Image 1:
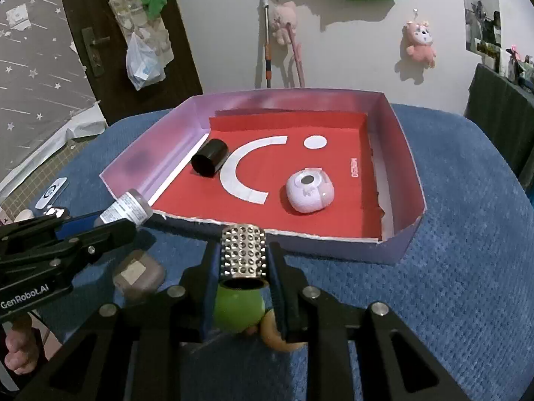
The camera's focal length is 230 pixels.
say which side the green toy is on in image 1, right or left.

Left.

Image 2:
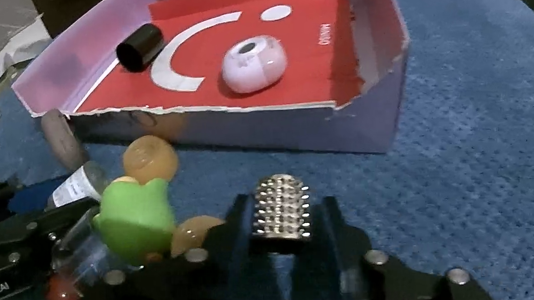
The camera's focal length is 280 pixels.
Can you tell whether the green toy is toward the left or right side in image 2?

Left.

